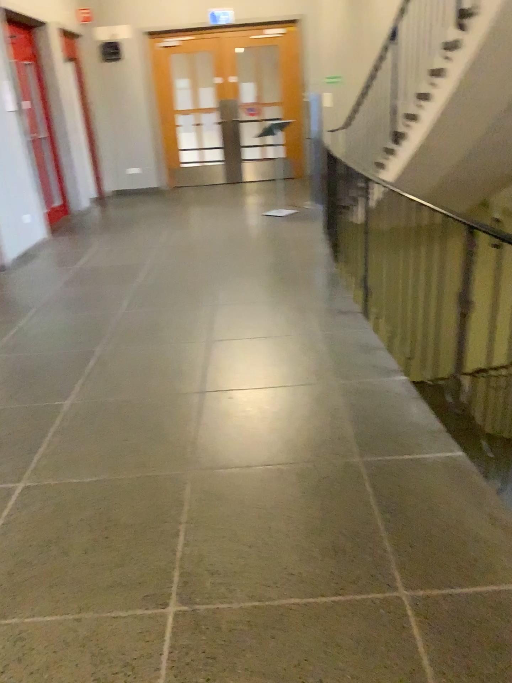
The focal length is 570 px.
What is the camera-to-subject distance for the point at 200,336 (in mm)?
3596

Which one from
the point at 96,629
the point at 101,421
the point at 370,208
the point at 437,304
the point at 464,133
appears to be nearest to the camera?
the point at 96,629

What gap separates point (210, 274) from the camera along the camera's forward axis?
4762 millimetres

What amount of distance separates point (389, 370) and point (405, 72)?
2.79 metres

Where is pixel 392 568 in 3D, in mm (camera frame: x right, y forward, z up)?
(426, 1757, -727)

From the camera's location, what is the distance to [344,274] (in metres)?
4.29

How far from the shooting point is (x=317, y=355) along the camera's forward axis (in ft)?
10.6

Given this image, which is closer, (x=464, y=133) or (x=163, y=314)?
(x=163, y=314)

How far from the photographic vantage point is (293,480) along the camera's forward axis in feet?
7.22

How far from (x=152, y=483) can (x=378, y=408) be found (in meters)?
1.08

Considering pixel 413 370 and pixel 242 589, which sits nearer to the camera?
pixel 242 589

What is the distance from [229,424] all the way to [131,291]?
225cm

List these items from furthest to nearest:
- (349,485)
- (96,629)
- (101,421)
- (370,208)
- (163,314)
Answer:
1. (163,314)
2. (370,208)
3. (101,421)
4. (349,485)
5. (96,629)

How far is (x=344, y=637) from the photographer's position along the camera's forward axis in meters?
1.55

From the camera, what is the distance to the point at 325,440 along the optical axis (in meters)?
2.43

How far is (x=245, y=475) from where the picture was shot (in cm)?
225

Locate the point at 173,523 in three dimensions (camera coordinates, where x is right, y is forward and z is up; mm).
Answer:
(-292, 2025, -676)

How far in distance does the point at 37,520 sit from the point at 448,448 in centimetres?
162

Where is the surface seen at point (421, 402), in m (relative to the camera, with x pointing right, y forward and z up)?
(0.78, 2.65, -0.32)

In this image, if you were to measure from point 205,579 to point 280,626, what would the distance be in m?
0.29

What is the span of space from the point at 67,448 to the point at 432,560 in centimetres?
160

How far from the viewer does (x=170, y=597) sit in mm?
1718

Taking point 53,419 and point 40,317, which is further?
point 40,317
